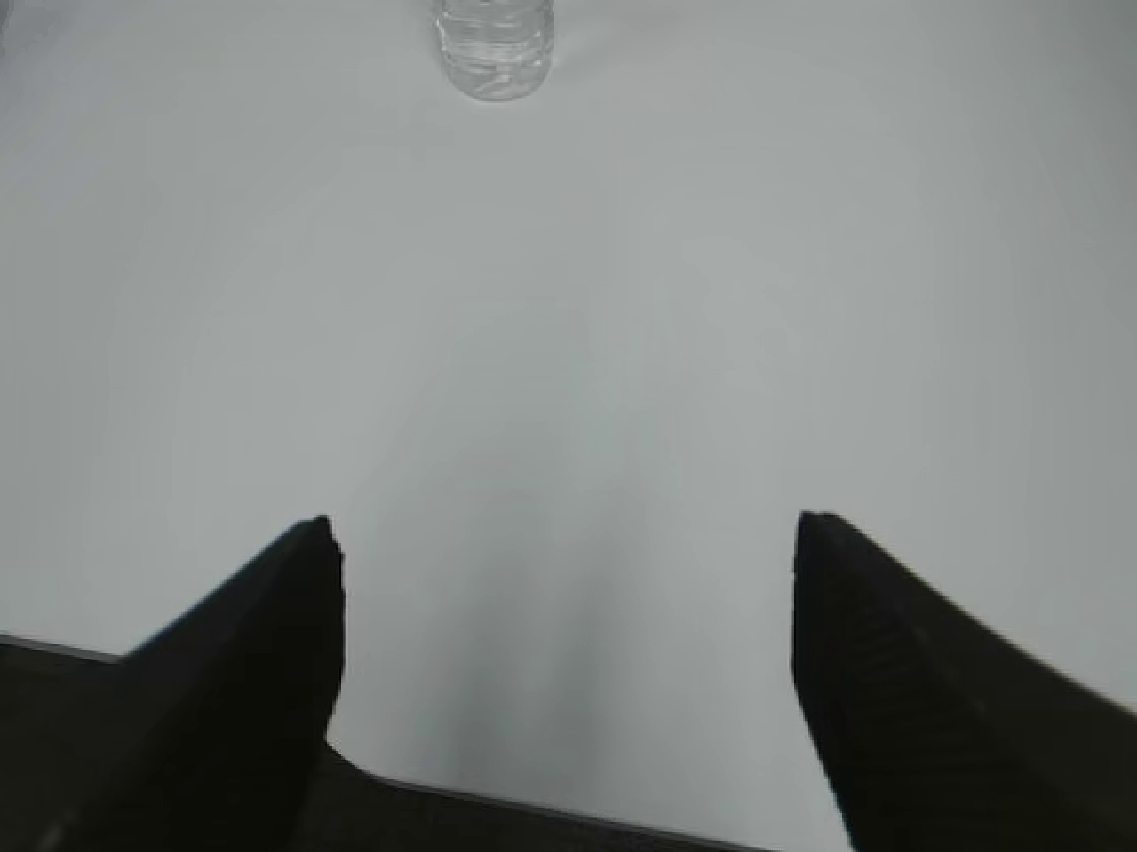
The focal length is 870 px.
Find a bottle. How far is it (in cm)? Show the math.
Pixel: (494, 43)
Edge pixels: (441, 50), (551, 50)
Apparent size = 551 - 441 = 110 px
Physical size ≈ 6.3 cm
Distance from the camera = focal length × physical size / apparent size = 870 × 6.3 / 110 = 49.8 cm
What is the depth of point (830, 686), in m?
0.106
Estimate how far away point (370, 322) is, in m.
0.423
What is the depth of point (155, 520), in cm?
36.6
